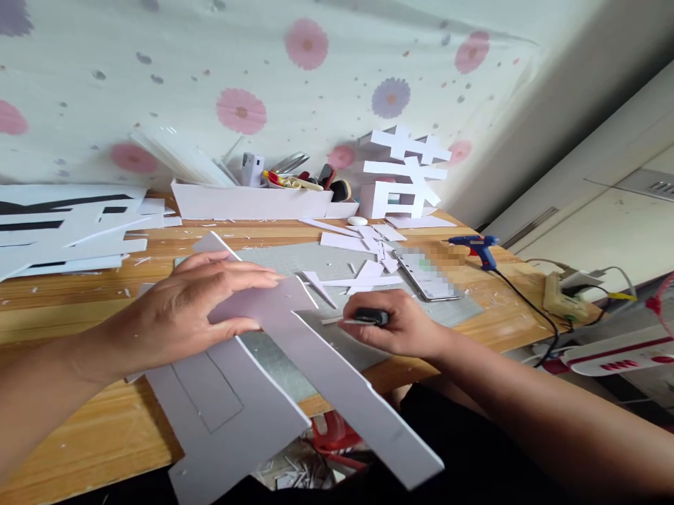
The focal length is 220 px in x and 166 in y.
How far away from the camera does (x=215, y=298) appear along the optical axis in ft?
0.471

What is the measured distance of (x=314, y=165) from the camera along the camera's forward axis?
562 mm

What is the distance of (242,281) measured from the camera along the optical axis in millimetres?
153

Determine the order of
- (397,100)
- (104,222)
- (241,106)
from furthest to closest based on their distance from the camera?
(397,100)
(241,106)
(104,222)

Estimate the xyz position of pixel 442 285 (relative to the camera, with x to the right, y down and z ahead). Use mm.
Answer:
(193, 81, 408)

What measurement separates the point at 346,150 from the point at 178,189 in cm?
40.8

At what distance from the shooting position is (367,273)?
0.408 m

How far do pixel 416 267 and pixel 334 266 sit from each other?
16.5cm

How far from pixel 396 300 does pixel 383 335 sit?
0.040m

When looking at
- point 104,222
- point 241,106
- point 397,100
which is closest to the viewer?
point 104,222

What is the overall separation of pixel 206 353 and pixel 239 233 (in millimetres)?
305

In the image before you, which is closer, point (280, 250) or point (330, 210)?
point (280, 250)

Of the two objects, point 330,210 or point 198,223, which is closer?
point 198,223

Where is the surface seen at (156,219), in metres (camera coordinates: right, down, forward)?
(-0.304, -0.074, 0.363)

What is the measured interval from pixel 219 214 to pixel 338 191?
10.56 inches

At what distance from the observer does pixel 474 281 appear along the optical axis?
465mm

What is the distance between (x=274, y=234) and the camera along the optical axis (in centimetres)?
45.9

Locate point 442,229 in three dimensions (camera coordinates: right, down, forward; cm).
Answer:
(31.4, -9.2, 66.1)

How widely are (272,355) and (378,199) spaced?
0.496 metres

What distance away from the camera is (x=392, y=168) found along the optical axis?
21.10 inches

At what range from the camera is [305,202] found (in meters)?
0.508

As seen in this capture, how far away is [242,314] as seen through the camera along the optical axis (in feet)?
0.626
